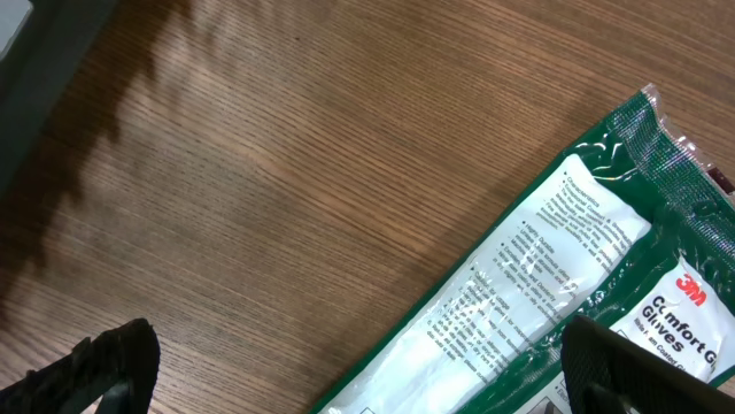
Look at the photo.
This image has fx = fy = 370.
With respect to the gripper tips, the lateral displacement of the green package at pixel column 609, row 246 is 11.7cm right.
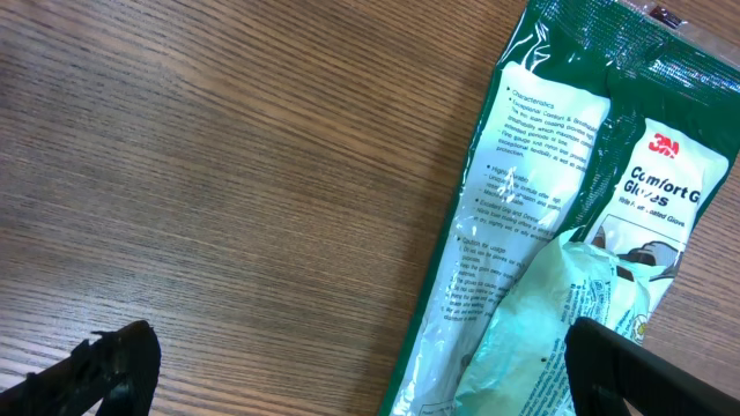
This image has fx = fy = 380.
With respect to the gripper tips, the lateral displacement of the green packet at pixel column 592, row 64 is 9.7cm right.
